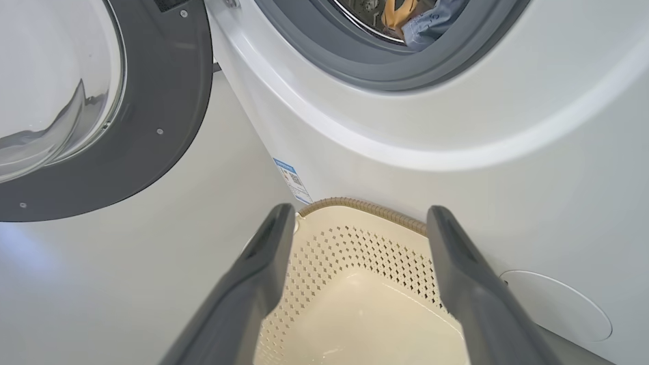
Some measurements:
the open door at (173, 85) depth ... 15.6 inches
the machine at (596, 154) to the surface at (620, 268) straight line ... 3.9 inches
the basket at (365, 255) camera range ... 18.7 inches
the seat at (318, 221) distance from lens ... not visible
